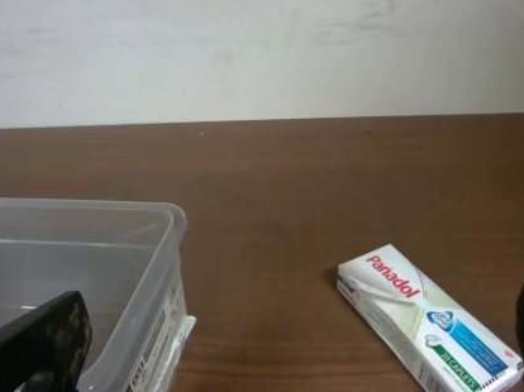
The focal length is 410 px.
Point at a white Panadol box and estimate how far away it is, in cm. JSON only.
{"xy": [455, 355], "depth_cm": 23.7}
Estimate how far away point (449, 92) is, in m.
0.607
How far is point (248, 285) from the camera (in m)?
0.334
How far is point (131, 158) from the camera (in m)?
0.535
